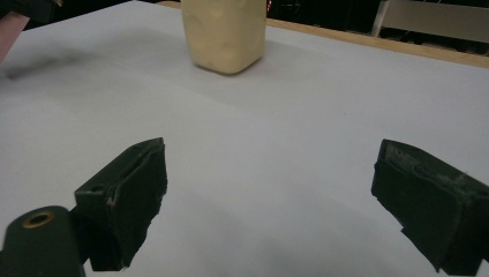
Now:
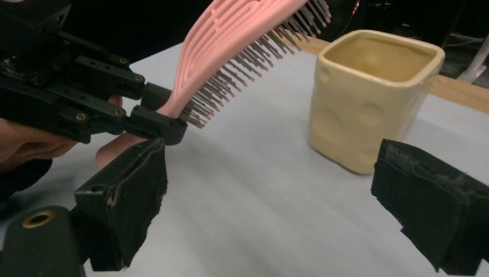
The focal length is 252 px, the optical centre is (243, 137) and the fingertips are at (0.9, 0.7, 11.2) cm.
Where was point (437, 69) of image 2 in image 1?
out of view
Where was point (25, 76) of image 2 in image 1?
out of view
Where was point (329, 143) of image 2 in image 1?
[201, 51]
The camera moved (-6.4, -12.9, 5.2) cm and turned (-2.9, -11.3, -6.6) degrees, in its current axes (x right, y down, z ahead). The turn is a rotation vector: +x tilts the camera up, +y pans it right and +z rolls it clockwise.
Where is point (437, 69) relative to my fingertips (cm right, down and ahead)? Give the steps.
Match in image 1: out of view, so can't triangulate
Depth by eye ≈ 20.0 cm
Right of the camera ≈ 15.6 cm
Down from the camera ≈ -5.5 cm
From the fingertips = (right, down, depth) − fingertips = (15.6, -5.5, 20.0) − (0.9, 0.7, 11.2) = (14.7, -6.2, 8.8) cm
Is that point where the fingertips would close? no
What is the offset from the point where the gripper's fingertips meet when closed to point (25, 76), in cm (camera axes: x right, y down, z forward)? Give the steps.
Match in image 1: out of view, so can't triangulate
Depth by eye ≈ 15.1 cm
Right of the camera = (x − centre x) × depth / focal length = (25 − 243) × 15.1 / 252 = -13.1 cm
Down from the camera = (y − centre y) × depth / focal length = (76 − 137) × 15.1 / 252 = -3.7 cm
From the fingertips = (right, down, depth) − fingertips = (-13.1, -3.7, 15.1) − (0.9, 0.7, 11.2) = (-14.0, -4.4, 3.9) cm
Is that point where the fingertips would close? no
